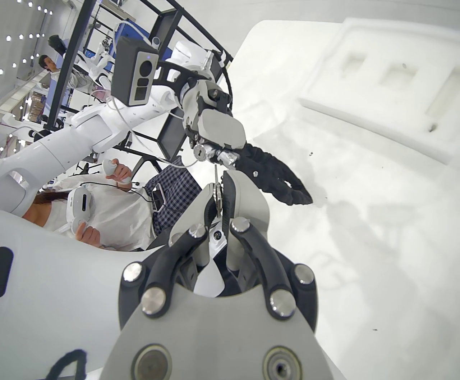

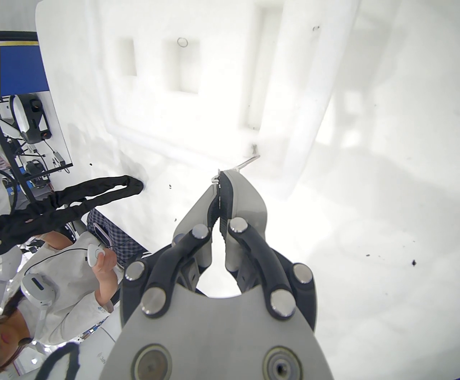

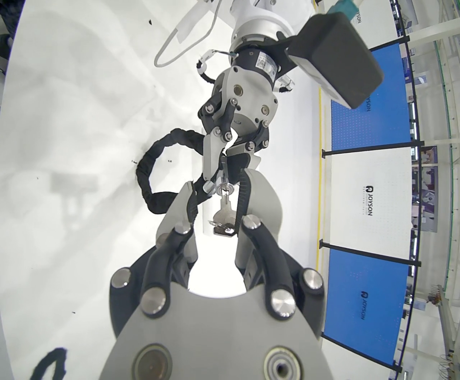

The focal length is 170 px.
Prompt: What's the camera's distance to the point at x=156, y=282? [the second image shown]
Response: Approximately 0.062m.

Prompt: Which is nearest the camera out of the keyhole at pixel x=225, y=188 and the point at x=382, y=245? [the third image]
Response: Looks like the keyhole at pixel x=225, y=188.

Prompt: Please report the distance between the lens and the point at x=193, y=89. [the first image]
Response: I'd estimate 0.240m.

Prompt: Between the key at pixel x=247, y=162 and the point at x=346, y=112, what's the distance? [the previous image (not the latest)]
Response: approx 0.096m

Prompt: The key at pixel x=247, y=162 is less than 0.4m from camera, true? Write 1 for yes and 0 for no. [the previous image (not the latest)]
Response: 1

